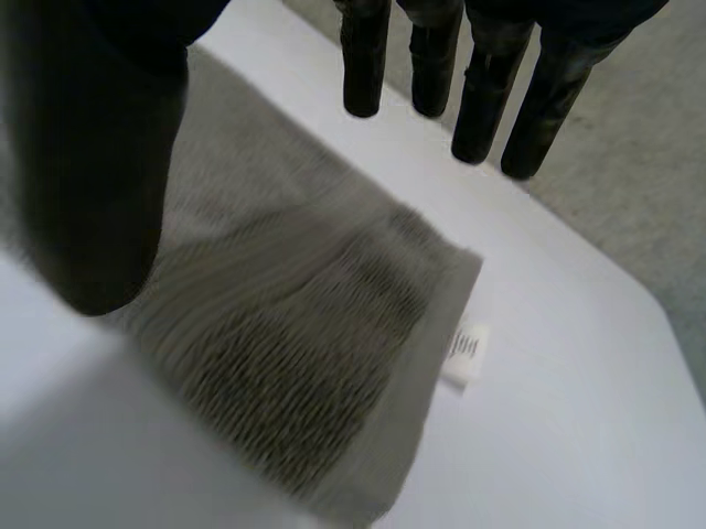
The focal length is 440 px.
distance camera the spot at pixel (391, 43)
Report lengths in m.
0.569 m
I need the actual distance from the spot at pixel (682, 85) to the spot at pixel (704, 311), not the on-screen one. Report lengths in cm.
27.5 cm
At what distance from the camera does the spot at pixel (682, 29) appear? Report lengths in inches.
18.9 in
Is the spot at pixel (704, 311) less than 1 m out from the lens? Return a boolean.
true
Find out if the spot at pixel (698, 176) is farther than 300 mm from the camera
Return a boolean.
true
